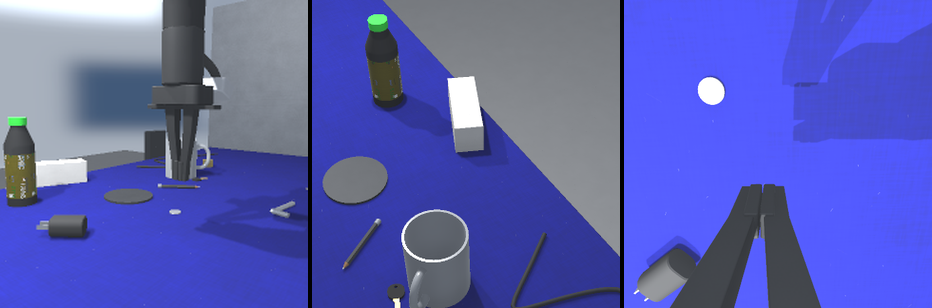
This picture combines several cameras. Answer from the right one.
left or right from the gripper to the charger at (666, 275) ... left
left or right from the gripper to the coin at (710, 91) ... left
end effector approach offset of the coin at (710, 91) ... 7 cm
